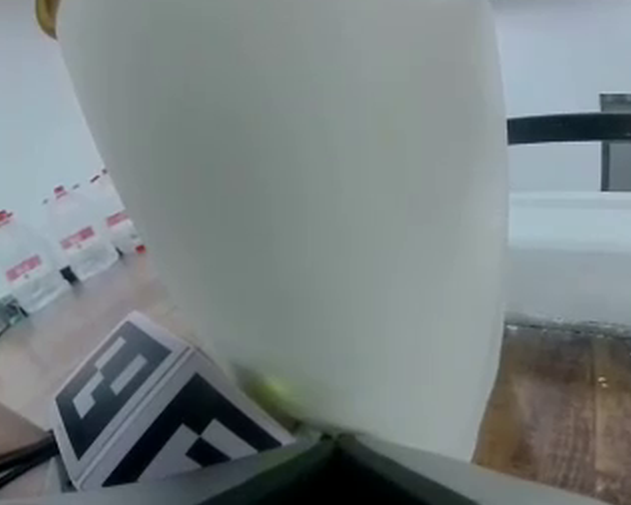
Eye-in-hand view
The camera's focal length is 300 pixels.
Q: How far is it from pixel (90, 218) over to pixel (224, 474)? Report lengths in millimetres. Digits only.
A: 1982
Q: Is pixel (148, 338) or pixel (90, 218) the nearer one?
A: pixel (148, 338)
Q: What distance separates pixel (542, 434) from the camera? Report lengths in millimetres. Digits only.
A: 235
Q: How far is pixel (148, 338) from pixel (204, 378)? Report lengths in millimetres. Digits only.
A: 37
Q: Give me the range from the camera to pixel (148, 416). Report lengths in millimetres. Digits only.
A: 93
